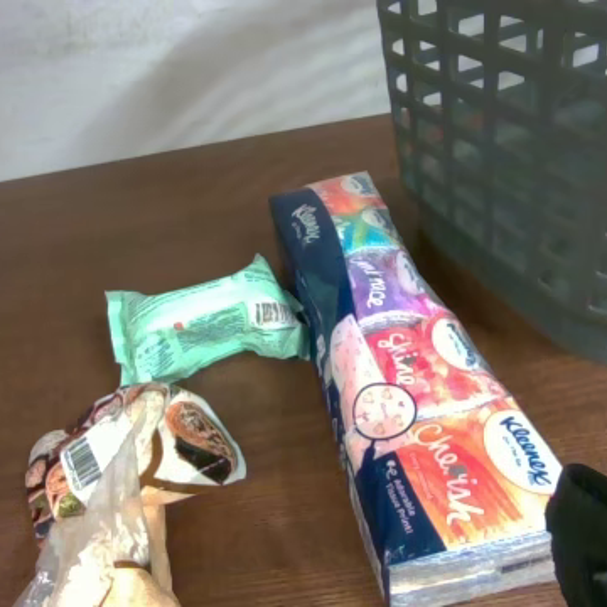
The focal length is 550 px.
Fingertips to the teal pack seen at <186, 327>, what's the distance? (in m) It measures 0.227m.
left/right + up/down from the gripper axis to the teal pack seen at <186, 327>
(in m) You'd move 0.055m left and 0.078m down.
